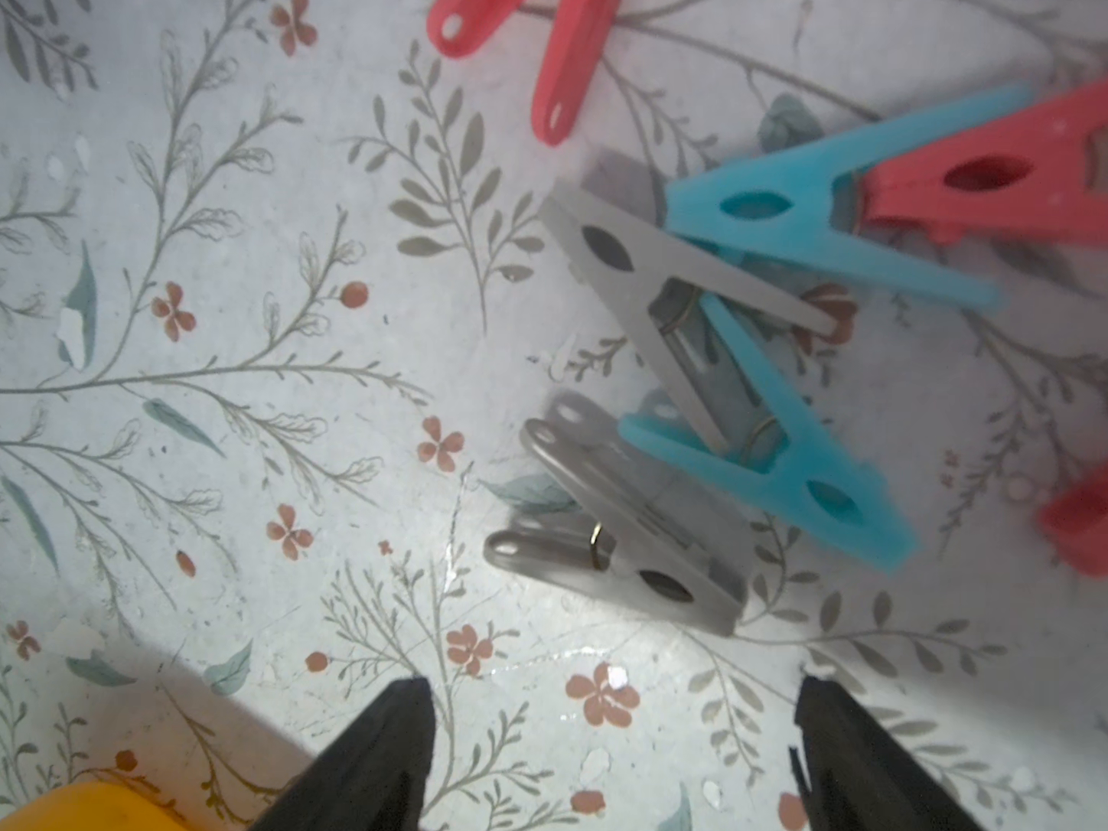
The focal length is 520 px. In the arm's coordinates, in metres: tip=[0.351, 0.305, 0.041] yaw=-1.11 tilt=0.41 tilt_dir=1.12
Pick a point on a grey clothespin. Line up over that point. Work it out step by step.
Grey clothespin: pixel (623, 559)
Where the gripper would land: (642, 640)
Error right in the image ≈ -0.001 m
Error up in the image ≈ 0.023 m
Image right, in the arm's axes = (cos(yaw), sin(yaw)) = (cos(-1.11), sin(-1.11)) = (0.445, -0.896)
Image up, in the arm's axes = (-sin(yaw), cos(yaw)) = (0.896, 0.445)
Move = error right × image right + error up × image up = -0.001 × (0.445, -0.896) + 0.023 × (0.896, 0.445) = (0.020, 0.011) m
Target = tip + move = (0.351, 0.305) + (0.020, 0.011) = (0.371, 0.316) m
Distance to move = √(0.020² + 0.011²) = 0.023 m
Lined up already (within 0.02 m)? 0.023 ≥ 0.02, so no
